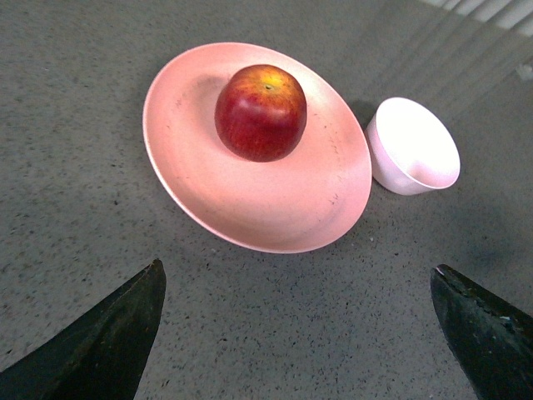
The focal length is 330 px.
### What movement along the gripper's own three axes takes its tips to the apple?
left by 1.2cm, up by 0.7cm and forward by 18.7cm

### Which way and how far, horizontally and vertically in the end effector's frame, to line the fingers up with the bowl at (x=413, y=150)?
right by 17.5cm and down by 7.7cm

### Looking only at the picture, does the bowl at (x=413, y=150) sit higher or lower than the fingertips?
higher

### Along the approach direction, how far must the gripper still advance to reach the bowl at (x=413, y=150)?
31.2cm

